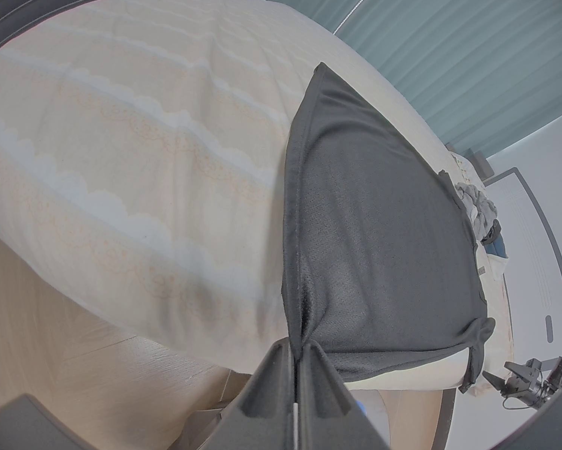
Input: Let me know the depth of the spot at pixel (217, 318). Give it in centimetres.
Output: 9.4 cm.
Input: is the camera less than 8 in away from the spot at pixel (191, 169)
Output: Yes.
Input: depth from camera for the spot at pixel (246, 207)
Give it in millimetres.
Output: 125 mm.
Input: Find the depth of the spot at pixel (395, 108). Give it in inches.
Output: 21.1 in.
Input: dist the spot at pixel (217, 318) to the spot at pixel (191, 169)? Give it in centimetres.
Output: 8.9 cm.
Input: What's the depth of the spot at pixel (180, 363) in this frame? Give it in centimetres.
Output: 37.5 cm.
